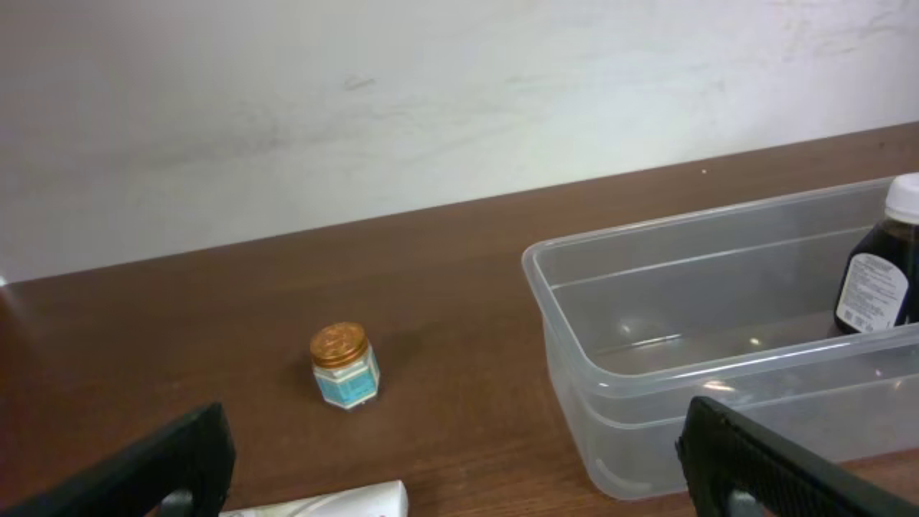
Query: Does the container at (687, 299) appear somewhere other than left of the photo's centre?
(1) yes (2) no
Result: 1
Query: In a left-right mirrored copy of this photo, which side shows the container at (687, 299), left or right?
(1) left (2) right
Result: 1
